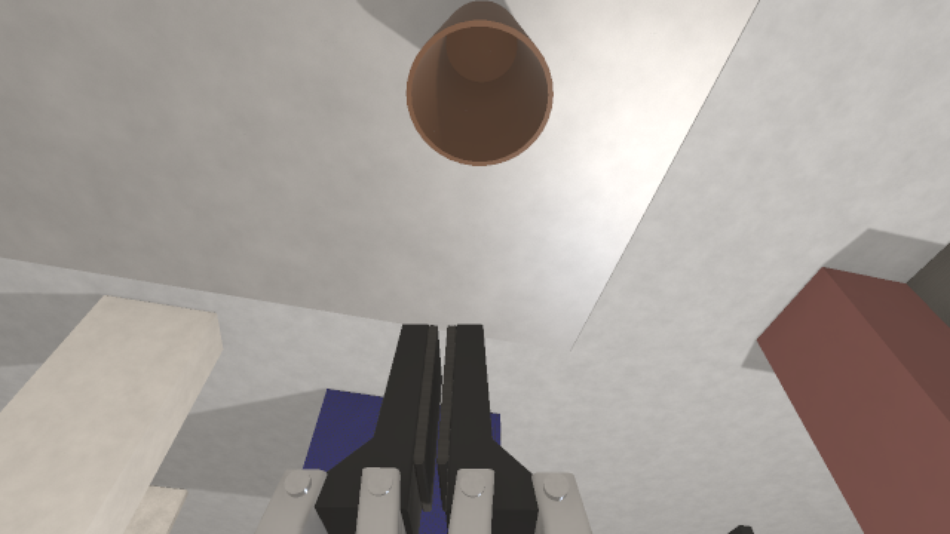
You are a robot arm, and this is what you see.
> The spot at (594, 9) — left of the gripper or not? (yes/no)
No.
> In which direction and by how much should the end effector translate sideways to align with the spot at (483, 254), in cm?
Right 1.2cm.
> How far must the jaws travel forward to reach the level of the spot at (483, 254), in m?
0.297m.
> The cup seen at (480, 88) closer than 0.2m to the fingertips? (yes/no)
No.
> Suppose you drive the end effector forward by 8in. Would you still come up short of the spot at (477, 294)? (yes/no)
Yes.
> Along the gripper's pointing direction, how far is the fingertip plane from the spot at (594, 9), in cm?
29.9cm.
